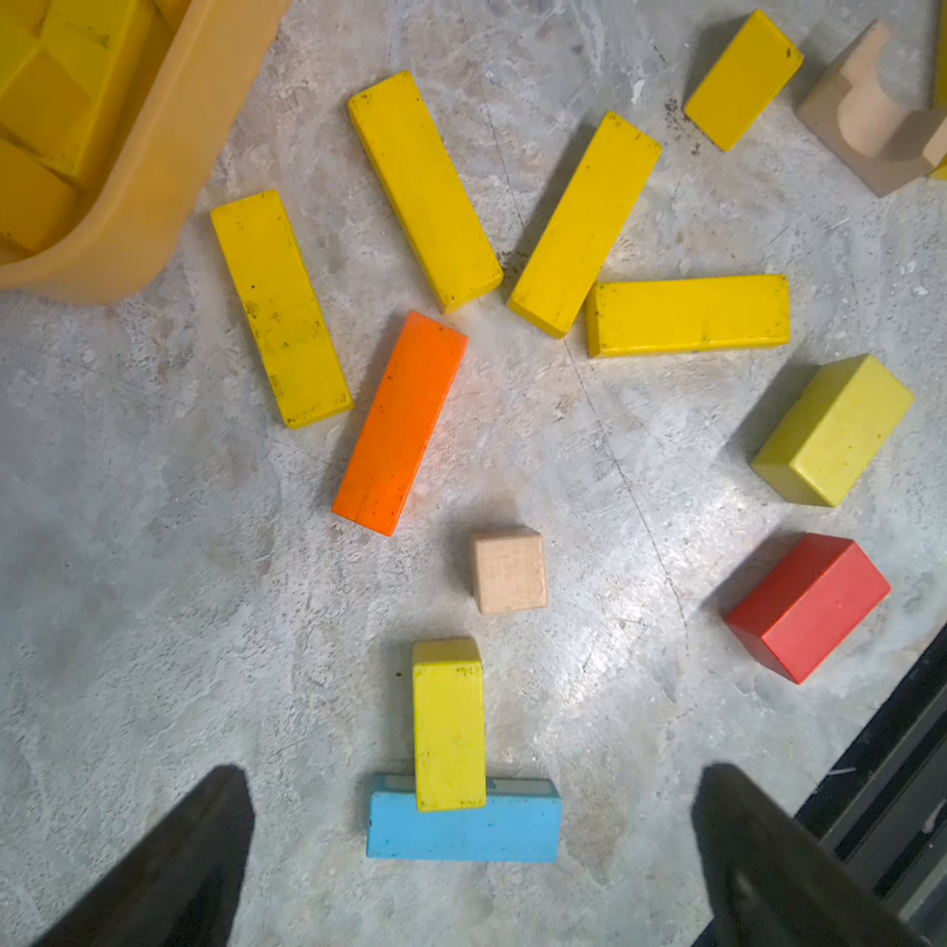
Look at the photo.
If I want a cropped picture showing the yellow brick located at 621,155 without the short yellow block located at 447,662, should I cut from the right or left side? Return JSON.
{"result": "left"}
Scanning the image from left to right, is the yellow brick located at 621,155 passed before the short yellow block located at 447,662? Return JSON.
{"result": "no"}
Suppose the image is rotated 180 degrees. Which of the yellow brick located at 621,155 or the short yellow block located at 447,662 would end up nearer the top edge? Return JSON.
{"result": "the short yellow block"}
